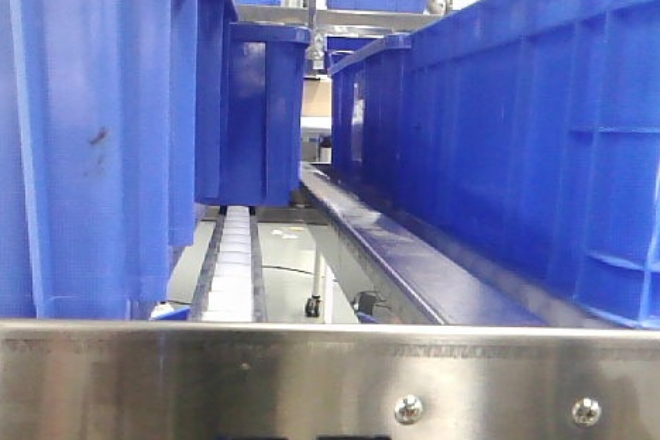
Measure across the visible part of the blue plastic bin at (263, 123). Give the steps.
Physical span ≈ 18.3 cm
Endpoints: (257, 204), (271, 26)
Span in the image = √((271 - 257)² + (204 - 26)²) = 179 px
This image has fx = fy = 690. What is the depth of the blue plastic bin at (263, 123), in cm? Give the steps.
Distance = focal length · physical span / span in the image = 690 · 18.3 / 179 = 70.5 cm
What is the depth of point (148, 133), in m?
0.260
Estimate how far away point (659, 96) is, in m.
0.266
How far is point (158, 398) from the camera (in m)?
0.215
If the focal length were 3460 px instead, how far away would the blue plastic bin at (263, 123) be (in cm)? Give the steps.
Distance = focal length · physical span / span in the image = 3460 · 18.3 / 179 = 353.7 cm
